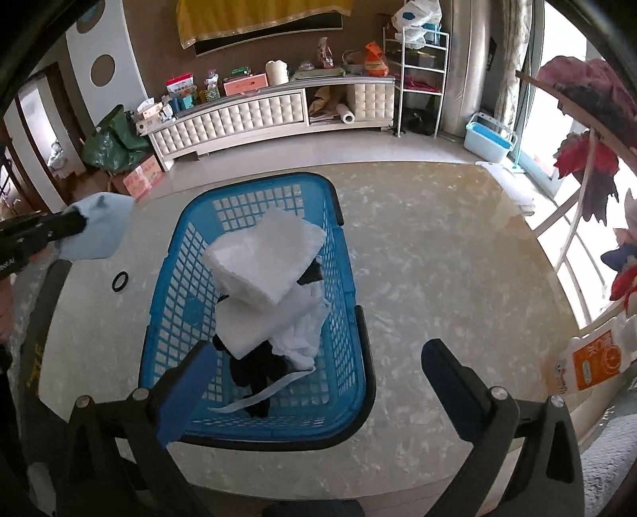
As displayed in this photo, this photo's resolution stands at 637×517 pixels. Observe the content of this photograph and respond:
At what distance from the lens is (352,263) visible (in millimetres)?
356

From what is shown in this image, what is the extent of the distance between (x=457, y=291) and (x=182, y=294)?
14.08 inches

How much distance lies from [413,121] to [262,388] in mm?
1775

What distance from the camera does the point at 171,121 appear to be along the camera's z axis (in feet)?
3.713

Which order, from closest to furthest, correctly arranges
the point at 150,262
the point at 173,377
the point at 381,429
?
the point at 173,377
the point at 381,429
the point at 150,262

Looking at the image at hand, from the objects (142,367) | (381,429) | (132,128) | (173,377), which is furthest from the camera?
(132,128)

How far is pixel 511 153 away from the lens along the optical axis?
3.862 ft

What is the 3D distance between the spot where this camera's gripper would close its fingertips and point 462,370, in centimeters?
7.5

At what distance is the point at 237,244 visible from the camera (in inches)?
9.15

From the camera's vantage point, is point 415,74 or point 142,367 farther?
point 415,74

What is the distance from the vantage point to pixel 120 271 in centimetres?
39.8

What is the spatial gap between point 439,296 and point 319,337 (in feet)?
0.604

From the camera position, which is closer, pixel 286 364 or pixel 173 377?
pixel 173 377

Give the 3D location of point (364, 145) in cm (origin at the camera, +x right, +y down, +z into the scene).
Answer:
(26.9, -76.9, 133.8)

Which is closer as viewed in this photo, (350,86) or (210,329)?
(210,329)

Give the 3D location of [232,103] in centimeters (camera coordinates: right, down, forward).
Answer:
(-52.7, -101.0, 114.9)

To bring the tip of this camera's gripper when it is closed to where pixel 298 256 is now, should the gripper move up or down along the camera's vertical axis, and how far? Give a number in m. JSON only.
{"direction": "up", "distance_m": 0.050}

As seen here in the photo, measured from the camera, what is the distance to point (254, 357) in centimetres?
23.8

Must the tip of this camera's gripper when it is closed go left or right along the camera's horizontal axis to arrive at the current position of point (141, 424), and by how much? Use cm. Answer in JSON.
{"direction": "left", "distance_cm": 5.4}

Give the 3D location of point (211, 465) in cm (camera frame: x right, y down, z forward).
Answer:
(-13.5, 24.1, 20.8)

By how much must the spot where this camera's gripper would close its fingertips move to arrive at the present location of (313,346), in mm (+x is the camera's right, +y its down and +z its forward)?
(-8, 47, 130)

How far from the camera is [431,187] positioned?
450 mm

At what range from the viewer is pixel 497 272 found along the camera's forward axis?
0.330 m

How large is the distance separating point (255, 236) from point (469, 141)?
5.465ft

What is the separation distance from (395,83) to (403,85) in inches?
2.15

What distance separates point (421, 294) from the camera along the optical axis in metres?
0.322

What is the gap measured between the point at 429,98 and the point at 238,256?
6.125 ft
